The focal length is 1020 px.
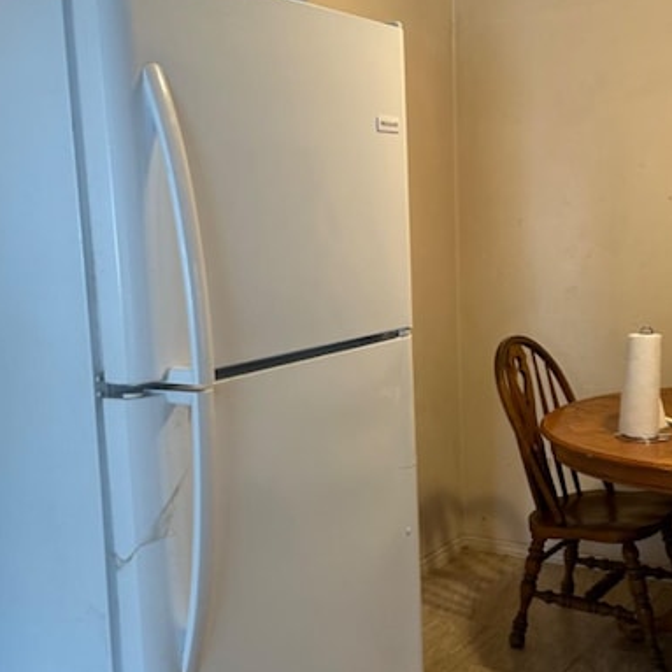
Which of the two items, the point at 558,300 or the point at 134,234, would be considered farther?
the point at 558,300

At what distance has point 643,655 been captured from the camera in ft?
9.68

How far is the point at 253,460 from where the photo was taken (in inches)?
60.4

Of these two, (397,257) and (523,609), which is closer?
(397,257)

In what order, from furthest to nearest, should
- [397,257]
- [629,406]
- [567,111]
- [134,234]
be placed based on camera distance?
1. [567,111]
2. [629,406]
3. [397,257]
4. [134,234]

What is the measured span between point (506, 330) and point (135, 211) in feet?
8.63

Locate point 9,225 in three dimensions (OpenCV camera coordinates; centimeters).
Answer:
(-45, -15, 146)

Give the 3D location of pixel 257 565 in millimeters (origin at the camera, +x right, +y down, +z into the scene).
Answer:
(-119, 349, 1552)

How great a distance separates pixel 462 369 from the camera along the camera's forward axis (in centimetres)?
394

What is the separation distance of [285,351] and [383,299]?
11.6 inches

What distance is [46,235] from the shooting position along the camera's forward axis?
143 centimetres

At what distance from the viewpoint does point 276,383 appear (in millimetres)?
1568

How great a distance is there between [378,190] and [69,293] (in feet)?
1.98

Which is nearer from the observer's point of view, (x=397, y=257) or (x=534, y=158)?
(x=397, y=257)

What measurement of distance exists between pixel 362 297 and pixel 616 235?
2.04 m

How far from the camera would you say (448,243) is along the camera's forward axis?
3.83 meters

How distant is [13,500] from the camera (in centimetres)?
153

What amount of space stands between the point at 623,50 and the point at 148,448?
8.71ft

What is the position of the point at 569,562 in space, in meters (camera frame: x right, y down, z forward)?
(0.74, 0.71, 3.15)

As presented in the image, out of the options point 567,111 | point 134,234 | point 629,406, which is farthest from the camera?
point 567,111

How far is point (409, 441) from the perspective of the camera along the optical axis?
1899mm

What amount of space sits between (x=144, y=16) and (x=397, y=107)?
586 mm

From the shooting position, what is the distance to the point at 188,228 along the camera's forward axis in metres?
1.38
